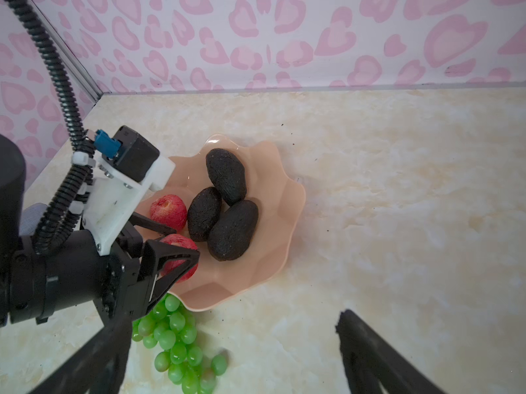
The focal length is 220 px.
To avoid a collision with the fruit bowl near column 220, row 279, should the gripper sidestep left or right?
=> right
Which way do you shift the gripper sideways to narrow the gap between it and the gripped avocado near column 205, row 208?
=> left
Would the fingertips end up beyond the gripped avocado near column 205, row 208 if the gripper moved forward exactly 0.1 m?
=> no
